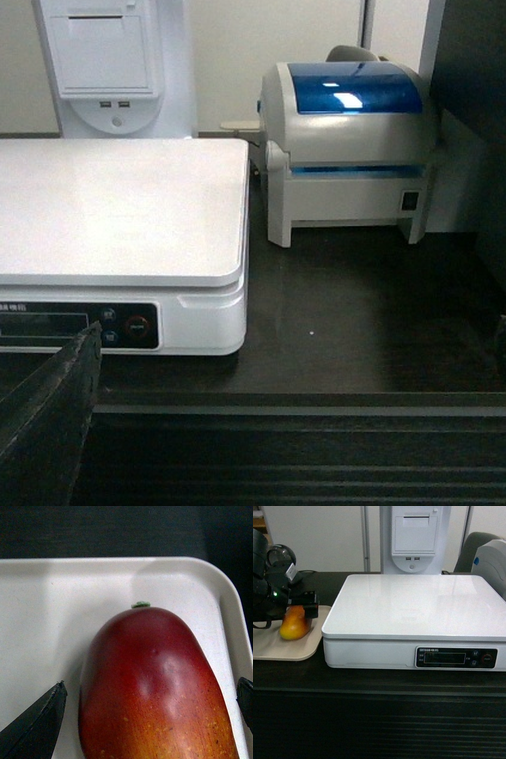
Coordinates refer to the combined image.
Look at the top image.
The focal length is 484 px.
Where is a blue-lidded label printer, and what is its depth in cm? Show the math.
Location: (353, 149)
Edges: (263, 156), (434, 149)
Apparent size = √((434 − 263)² + (156 − 149)²) = 171 px
Actual size ≈ 17.1 cm
Distance from the camera = focal length × actual size / apparent size = 484 × 17.1 / 171 = 48.4 cm
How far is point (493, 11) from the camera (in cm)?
35.2
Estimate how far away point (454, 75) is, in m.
0.438
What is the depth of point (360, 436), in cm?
37.7
